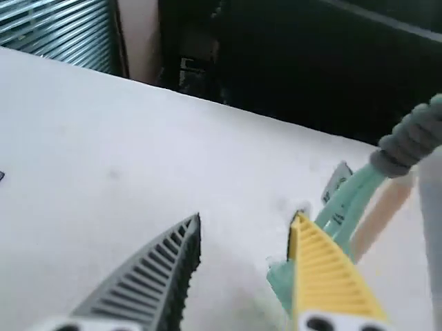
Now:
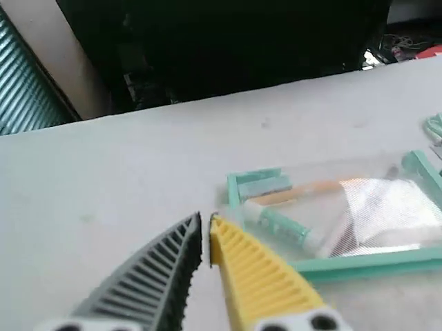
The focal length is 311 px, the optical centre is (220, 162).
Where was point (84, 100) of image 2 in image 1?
[139, 63]
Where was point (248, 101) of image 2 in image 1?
[302, 133]
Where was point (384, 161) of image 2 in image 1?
[414, 252]
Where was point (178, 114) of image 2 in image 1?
[230, 116]
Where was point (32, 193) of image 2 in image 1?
[67, 126]
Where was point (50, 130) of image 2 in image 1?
[106, 77]
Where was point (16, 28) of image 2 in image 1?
out of view
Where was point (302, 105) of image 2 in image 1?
[352, 161]
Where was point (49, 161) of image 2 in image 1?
[94, 105]
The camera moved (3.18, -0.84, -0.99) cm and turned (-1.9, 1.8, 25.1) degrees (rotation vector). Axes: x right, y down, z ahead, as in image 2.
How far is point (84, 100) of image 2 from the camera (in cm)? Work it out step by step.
Match in image 1: (139, 63)
Lens distortion: small
Corrected for the turn = (139, 63) rotated by (1.9, -1.8, -25.1) degrees = (91, 98)
Disparity in x = 91 − 84 = 7 px, too small to triangulate
Depth by eye ≈ 127.4 cm
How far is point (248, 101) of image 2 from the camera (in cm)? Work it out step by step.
Match in image 1: (302, 133)
Lens distortion: small
Corrected for the turn = (302, 133) rotated by (1.9, -1.8, -25.1) degrees = (270, 93)
Disparity in x = 270 − 248 = 22 px
Pixels from centre = 270 − 220 = 50 px
Depth = (focal length × move right − pixels from centre × move ahead) ÷ disparity = (311 × 3.18 − 50 × (-0.99)) ÷ 22 = (988.98 − (-49.5)) ÷ 22 = 1038.48 ÷ 22 = 47.2 cm
